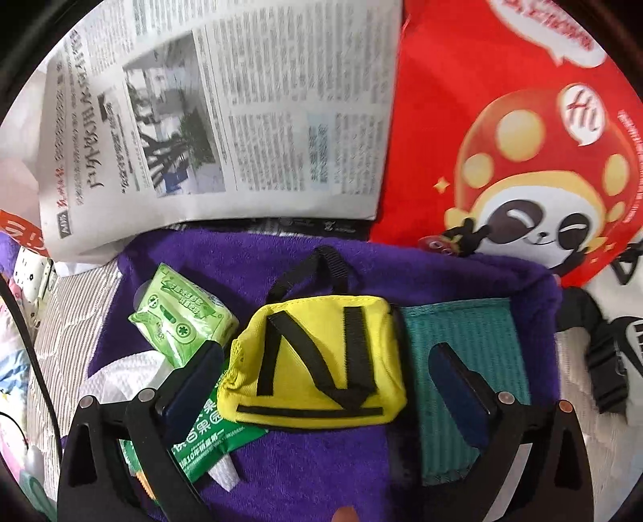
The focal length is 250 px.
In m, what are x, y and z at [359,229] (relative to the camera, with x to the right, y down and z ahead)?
(0.022, -0.029, 0.162)

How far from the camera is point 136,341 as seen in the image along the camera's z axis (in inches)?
5.75

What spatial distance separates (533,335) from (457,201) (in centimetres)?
11.2

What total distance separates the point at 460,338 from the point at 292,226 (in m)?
0.131

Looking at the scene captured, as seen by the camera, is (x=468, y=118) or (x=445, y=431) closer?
(x=468, y=118)

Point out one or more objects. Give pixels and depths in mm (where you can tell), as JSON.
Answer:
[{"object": "white cloth", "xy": [117, 378]}, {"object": "purple towel", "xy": [305, 470], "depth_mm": 113}, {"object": "green sachet", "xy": [217, 433], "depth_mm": 113}, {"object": "teal cloth", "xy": [466, 353], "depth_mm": 129}, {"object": "green tissue pack", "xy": [181, 321], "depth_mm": 132}]

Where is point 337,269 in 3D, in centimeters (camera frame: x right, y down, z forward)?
(0.7, -0.2, 14.6)

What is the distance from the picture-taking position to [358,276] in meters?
0.157

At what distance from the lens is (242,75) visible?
8.3 centimetres

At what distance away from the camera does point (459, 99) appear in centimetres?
7.7

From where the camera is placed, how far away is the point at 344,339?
12.9 centimetres

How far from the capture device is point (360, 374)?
11.7 cm

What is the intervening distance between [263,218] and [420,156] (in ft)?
0.353

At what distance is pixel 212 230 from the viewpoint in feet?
0.537

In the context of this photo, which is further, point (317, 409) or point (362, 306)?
point (362, 306)

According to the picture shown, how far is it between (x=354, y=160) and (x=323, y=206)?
0.037 metres

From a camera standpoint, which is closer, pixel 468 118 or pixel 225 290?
pixel 468 118

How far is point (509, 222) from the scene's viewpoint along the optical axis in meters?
0.118
